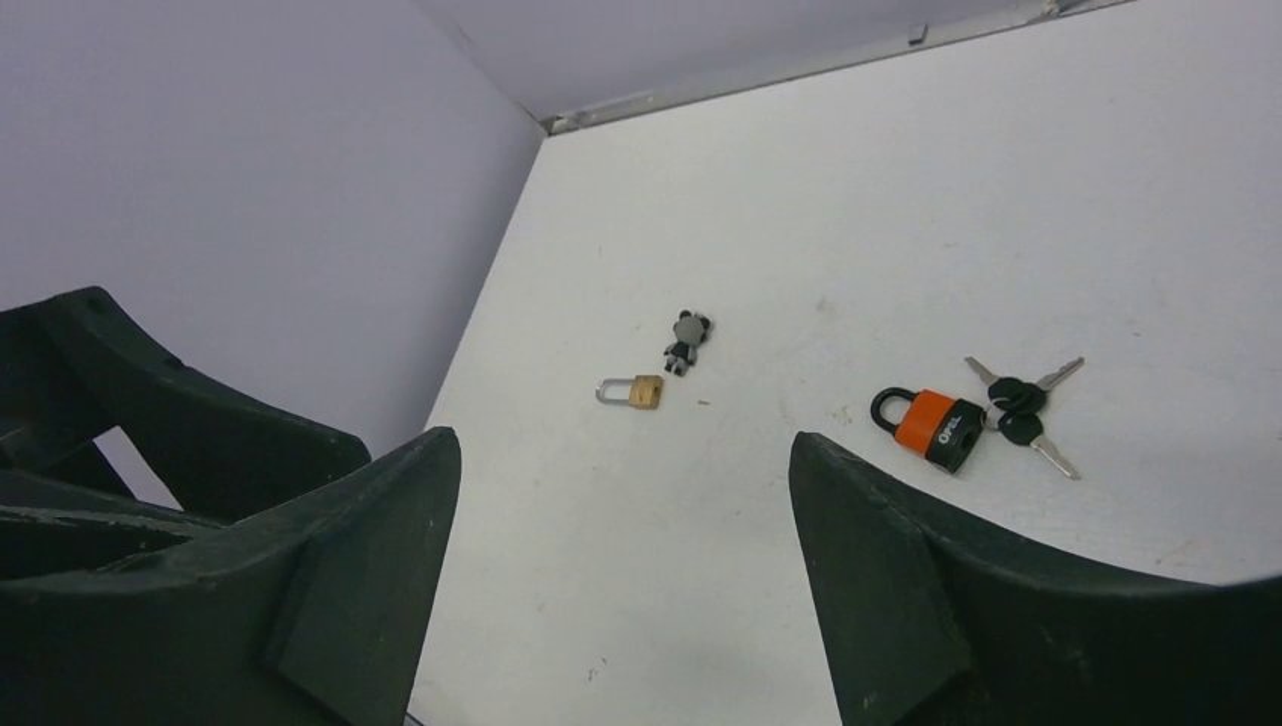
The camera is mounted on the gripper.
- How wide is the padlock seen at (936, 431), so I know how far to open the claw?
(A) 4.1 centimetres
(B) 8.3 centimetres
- (A)
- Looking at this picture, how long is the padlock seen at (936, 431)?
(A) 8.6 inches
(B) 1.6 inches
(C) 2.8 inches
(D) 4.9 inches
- (C)
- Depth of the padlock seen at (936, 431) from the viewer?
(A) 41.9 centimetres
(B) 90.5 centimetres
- (A)
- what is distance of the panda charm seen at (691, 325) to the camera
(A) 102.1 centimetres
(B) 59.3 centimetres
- (B)
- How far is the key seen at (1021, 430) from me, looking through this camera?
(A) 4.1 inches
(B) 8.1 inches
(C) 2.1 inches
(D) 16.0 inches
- (D)
